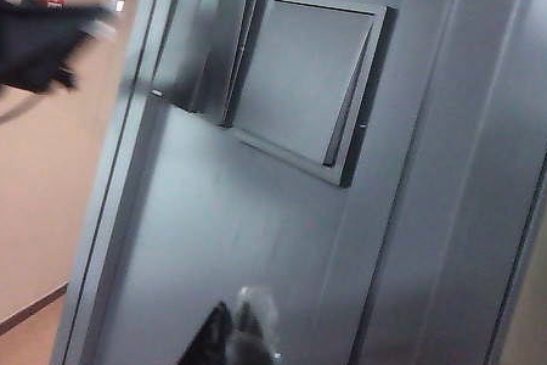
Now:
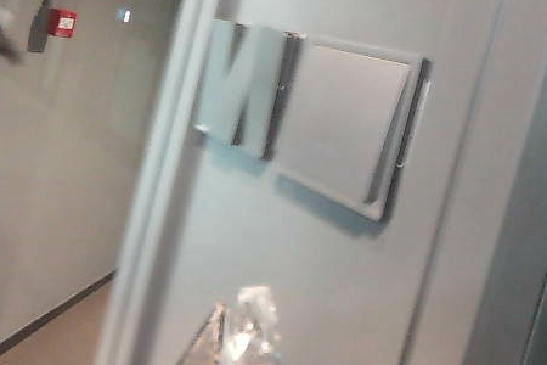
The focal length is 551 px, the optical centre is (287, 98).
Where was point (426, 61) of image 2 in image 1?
[390, 10]
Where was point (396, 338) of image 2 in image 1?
[355, 312]
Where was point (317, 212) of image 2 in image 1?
[277, 179]
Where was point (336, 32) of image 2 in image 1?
out of view
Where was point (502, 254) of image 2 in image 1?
[469, 215]
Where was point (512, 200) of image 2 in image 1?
[479, 153]
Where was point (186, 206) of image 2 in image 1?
[147, 181]
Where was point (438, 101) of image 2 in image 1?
[402, 50]
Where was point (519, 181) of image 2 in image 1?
[488, 133]
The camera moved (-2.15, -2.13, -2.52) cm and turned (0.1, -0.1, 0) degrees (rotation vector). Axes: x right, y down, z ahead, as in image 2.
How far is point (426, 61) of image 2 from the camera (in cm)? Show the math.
In image 1: (390, 10)
Lens distortion: small
Without the rotation = (390, 10) rotated by (-0.1, 0.1, 0) degrees = (391, 11)
Parallax in y = 11 - 61 = -50 px
Pixels from centre = 11 - 98 = -87 px
Depth = (focal length * move down - pixels from centre * move ahead) / parallax = (551 * (-2.13) - (-87) * (-2.52)) / (-50) = (-1173.63 - 219.24) / (-50) = -1392.87 / (-50) = 27.9 cm
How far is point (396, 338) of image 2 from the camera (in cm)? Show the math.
In image 1: (355, 312)
Lens distortion: small
Without the rotation = (355, 312) rotated by (-0.1, 0.1, 0) degrees = (356, 313)
Parallax in x = 356 - 396 = -40 px
Pixels from centre = 356 - 287 = 69 px
Depth = (focal length * move right - pixels from centre * move ahead) / parallax = (551 * (-2.15) - 69 * (-2.52)) / (-40) = (-1184.65 - (-173.88)) / (-40) = -1010.77 / (-40) = 25.3 cm
